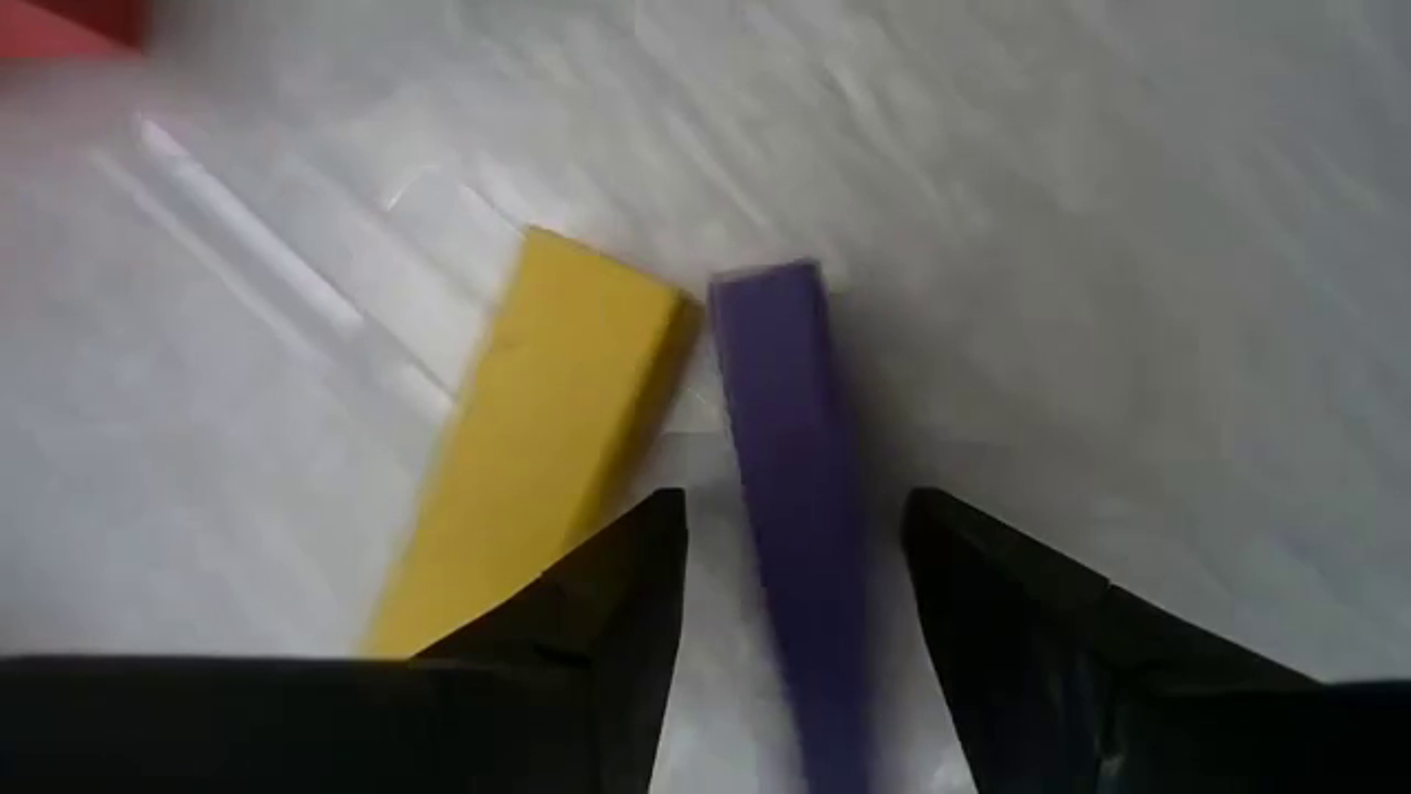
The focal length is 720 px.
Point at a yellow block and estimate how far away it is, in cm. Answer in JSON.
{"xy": [552, 431], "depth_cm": 9.9}
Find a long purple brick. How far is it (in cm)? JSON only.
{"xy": [790, 420], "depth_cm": 8.9}
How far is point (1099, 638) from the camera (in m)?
0.06
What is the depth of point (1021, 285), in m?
0.10
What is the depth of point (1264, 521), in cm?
10.1
